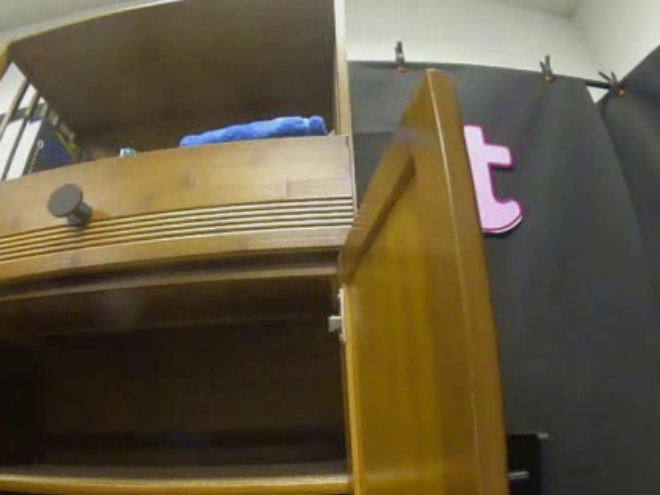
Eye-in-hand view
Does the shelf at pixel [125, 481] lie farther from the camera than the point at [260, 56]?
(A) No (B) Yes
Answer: (A)
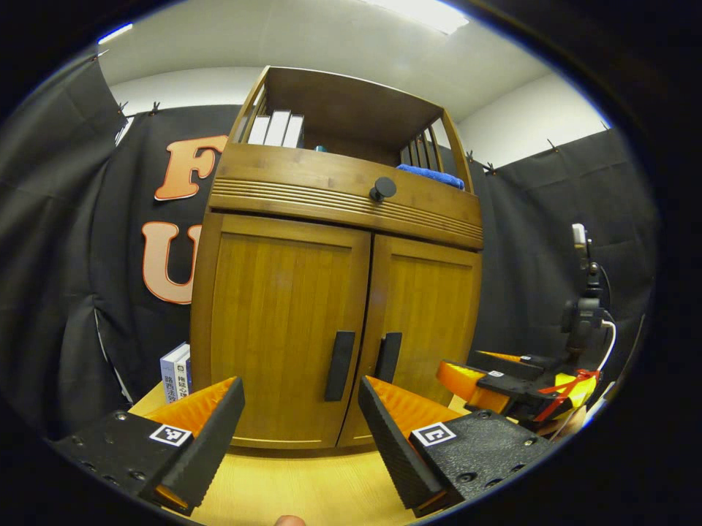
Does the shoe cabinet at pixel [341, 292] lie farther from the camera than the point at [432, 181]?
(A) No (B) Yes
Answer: (A)
